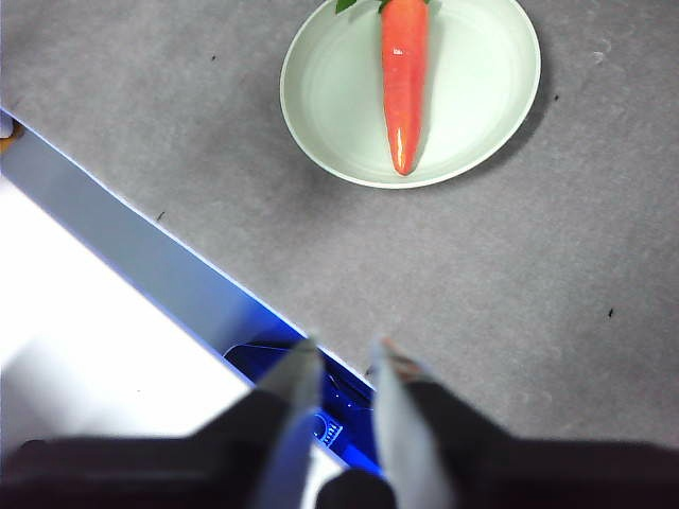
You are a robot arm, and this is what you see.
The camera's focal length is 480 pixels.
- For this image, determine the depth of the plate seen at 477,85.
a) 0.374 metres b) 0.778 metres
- a) 0.374 metres
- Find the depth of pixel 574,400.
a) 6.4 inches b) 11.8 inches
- b) 11.8 inches
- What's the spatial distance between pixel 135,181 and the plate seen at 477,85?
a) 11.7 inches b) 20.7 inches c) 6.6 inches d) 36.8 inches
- a) 11.7 inches
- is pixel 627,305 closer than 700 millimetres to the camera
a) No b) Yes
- b) Yes
